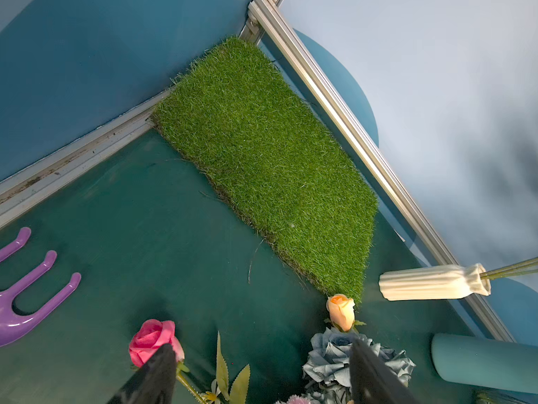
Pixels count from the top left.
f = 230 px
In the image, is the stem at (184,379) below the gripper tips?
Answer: yep
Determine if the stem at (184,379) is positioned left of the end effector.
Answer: yep
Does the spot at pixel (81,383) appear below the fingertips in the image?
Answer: yep
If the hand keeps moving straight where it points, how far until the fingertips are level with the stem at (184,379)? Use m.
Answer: ~0.092 m
